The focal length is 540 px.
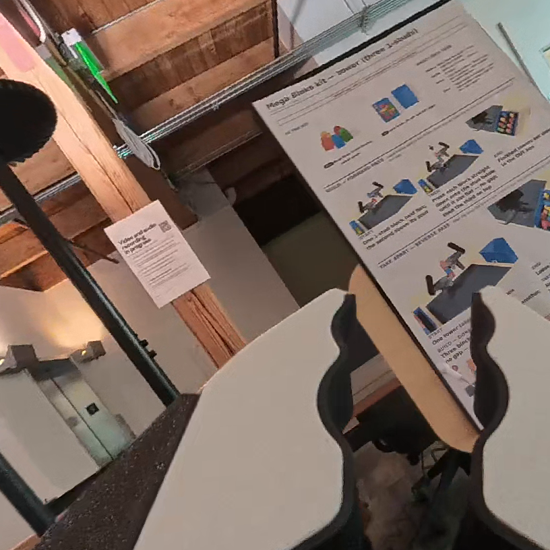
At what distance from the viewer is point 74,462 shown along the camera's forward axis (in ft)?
16.465

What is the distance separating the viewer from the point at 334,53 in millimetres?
4938

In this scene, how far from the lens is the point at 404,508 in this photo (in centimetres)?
254.3

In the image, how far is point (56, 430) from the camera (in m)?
5.239

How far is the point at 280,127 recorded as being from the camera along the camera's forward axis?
0.636 meters

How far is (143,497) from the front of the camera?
3.15 inches
